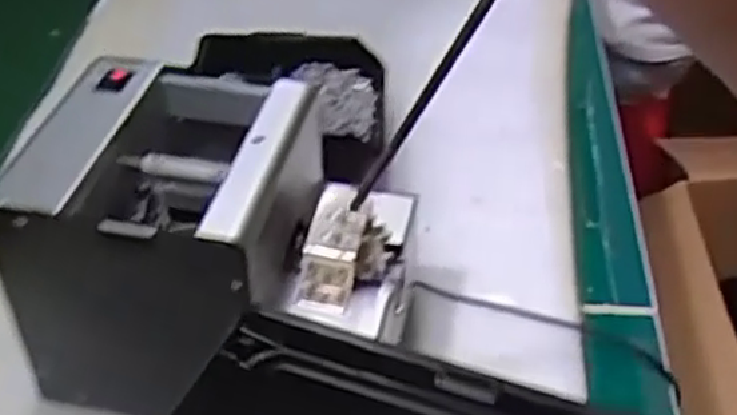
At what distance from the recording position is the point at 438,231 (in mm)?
597

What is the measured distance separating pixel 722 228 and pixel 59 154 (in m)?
0.956

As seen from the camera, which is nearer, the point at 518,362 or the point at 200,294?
the point at 200,294

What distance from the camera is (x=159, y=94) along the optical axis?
0.495m

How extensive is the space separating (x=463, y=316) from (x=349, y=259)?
0.128 m

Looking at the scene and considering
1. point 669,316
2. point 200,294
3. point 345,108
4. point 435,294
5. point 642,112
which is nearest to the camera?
point 200,294

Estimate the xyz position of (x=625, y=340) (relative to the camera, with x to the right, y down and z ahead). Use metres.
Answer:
(0.148, 0.077, 0.531)

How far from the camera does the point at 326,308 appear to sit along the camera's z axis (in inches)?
17.88

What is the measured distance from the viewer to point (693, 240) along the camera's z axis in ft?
3.496

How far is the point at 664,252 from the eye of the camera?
41.49 inches

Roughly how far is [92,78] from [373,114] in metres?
0.204

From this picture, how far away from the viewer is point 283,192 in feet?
1.600

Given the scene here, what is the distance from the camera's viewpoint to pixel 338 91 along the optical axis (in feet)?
2.141

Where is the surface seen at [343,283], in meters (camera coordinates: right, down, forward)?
(-0.012, 0.038, 0.459)

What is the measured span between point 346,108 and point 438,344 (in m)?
0.182

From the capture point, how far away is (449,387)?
0.330 m

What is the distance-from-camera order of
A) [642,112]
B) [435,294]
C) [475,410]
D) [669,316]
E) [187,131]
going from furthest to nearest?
[642,112] > [669,316] > [435,294] > [187,131] > [475,410]

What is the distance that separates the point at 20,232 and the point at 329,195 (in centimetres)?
16.0

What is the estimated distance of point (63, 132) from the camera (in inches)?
19.04

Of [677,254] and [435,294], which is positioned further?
[677,254]

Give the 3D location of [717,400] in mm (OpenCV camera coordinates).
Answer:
(374, 207, 984)

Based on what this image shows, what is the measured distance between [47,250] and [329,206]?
14.2cm

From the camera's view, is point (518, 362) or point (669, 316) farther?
point (669, 316)
